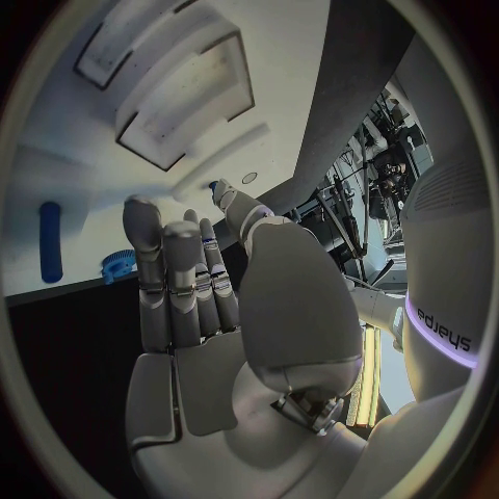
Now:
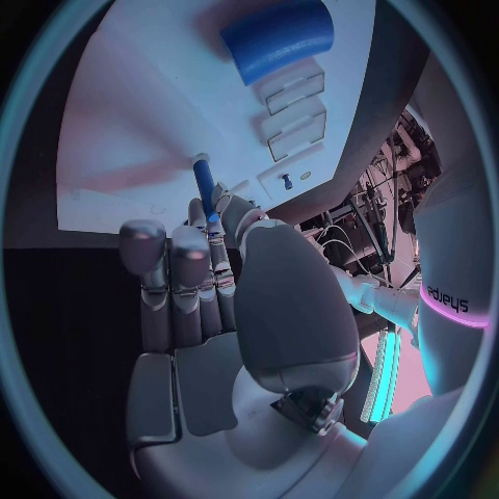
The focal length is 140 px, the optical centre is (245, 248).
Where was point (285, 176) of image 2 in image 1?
[212, 184]
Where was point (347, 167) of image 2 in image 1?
[312, 161]
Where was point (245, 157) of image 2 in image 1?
[129, 174]
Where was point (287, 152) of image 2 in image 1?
[184, 149]
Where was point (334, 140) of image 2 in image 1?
[287, 120]
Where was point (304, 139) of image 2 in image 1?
[212, 117]
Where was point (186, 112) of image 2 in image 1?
out of view
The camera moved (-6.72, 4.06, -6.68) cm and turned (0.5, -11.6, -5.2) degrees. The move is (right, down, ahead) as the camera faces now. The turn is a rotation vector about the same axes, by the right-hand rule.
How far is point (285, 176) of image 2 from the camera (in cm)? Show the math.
Same point in image 1: (212, 184)
Lens distortion: too large to triangulate
Estimated depth ≈ 21.5 cm
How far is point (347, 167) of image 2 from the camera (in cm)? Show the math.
Same point in image 1: (312, 161)
Lens distortion: too large to triangulate
Estimated depth ≈ 27.0 cm
